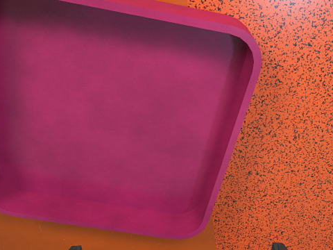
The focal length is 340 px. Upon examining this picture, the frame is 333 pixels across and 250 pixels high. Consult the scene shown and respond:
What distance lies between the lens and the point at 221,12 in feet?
0.954

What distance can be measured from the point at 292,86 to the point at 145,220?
0.216m

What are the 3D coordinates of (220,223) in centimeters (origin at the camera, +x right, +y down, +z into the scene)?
(6.6, 12.1, 42.0)

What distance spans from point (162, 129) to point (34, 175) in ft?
0.511

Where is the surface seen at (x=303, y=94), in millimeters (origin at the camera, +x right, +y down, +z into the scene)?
(132, -29, 328)

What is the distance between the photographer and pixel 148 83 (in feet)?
1.058

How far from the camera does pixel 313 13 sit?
11.38 inches

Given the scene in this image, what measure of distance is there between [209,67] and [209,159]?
105mm

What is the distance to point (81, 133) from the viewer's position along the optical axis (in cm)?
35.4

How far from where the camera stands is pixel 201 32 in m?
0.297

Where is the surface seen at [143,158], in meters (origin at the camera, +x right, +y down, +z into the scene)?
(-0.025, 0.036, 0.368)

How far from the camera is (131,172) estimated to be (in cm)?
37.8

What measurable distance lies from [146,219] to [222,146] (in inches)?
5.15

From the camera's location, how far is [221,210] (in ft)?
1.342

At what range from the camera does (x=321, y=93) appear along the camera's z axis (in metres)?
0.327

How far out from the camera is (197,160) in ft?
1.205
